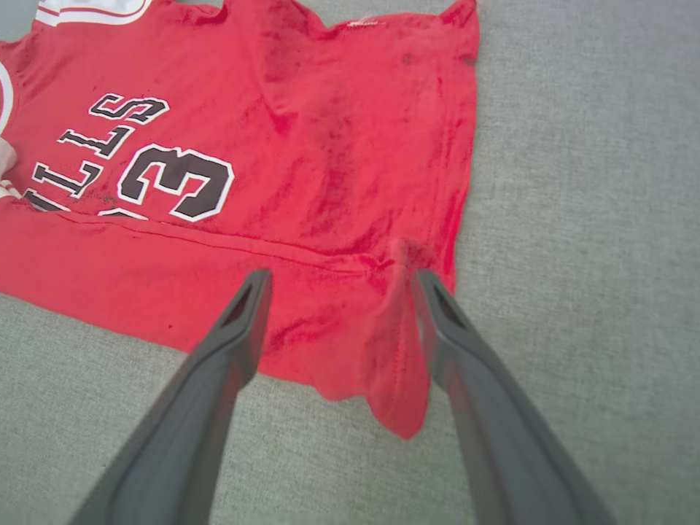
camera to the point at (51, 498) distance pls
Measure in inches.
roughly 7.2 inches
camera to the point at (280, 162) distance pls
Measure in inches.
roughly 8.1 inches
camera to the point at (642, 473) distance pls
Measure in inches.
roughly 5.7 inches
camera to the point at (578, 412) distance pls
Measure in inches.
roughly 6.0 inches
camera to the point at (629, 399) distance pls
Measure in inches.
roughly 6.0 inches
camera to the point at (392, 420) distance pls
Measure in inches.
roughly 5.9 inches
